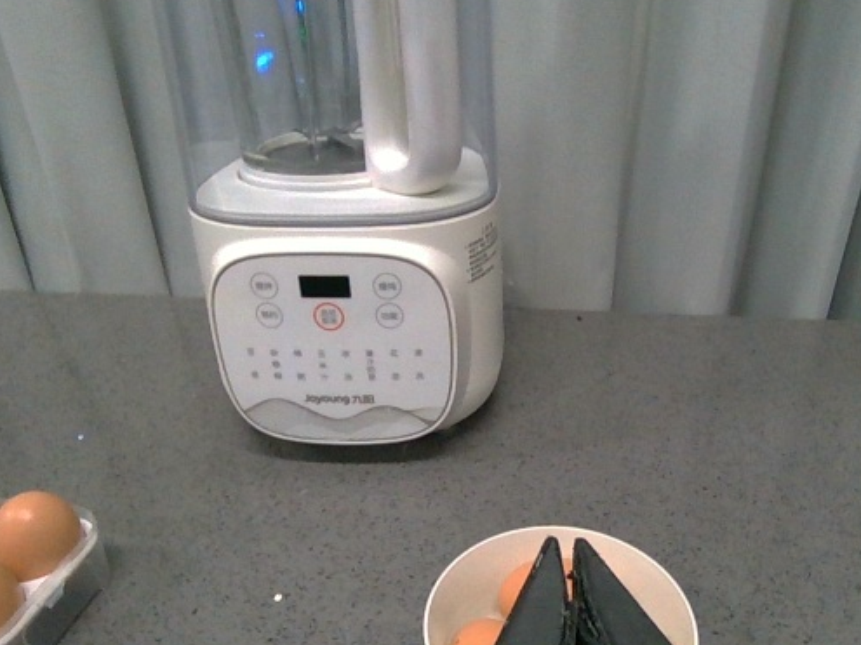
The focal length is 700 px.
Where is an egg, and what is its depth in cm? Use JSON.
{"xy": [35, 525], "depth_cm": 34.4}
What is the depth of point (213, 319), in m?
0.42
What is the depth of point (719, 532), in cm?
41.3
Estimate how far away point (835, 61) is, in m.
0.58
